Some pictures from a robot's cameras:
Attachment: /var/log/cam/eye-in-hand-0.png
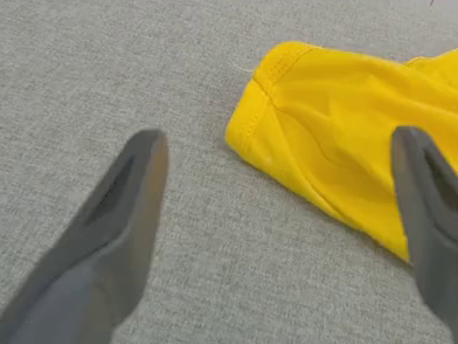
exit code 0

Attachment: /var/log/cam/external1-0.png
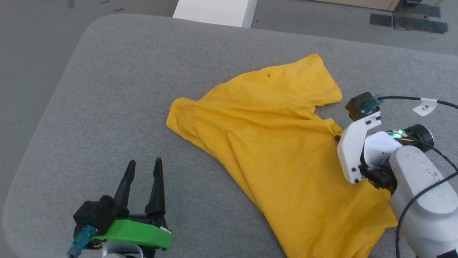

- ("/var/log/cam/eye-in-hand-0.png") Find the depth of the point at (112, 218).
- 3.4 in
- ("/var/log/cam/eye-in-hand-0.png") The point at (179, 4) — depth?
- 12.1 in
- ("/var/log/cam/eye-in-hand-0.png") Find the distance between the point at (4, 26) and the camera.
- 10.6 in
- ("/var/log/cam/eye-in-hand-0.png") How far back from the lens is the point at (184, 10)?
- 11.9 in
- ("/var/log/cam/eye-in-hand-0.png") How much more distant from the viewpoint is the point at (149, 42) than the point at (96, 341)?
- 7.8 in
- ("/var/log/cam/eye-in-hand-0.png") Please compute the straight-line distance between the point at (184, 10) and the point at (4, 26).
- 3.6 in
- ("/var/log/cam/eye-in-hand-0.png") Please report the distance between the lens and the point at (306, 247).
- 8.1 in
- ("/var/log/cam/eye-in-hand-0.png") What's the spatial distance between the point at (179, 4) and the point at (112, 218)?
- 9.6 in
